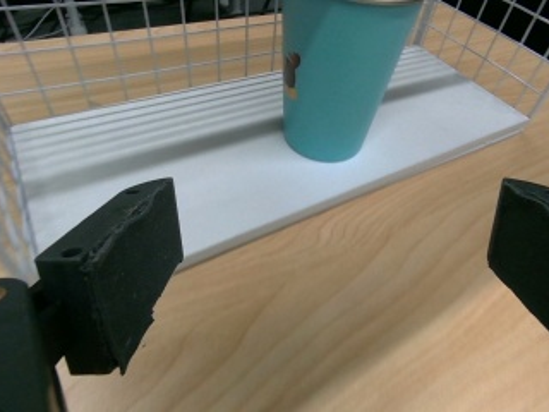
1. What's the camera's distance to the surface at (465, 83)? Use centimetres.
About 37.2 cm from the camera.
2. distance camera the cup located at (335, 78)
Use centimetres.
21.5 cm from the camera.
